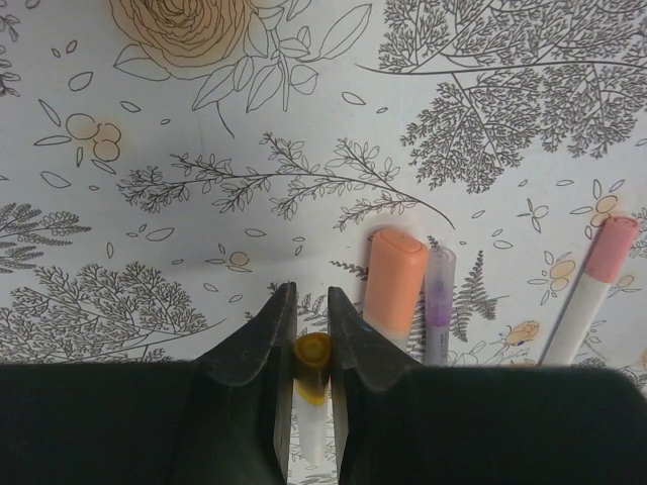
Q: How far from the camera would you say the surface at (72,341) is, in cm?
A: The depth is 17.5 cm.
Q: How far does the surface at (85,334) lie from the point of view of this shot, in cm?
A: The depth is 17.4 cm.
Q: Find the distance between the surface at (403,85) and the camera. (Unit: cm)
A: About 13.3 cm.
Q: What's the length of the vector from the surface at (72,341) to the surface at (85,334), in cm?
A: Around 0.7 cm, point to point.
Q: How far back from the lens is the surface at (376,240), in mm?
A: It's about 158 mm away.
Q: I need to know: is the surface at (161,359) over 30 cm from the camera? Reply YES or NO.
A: NO
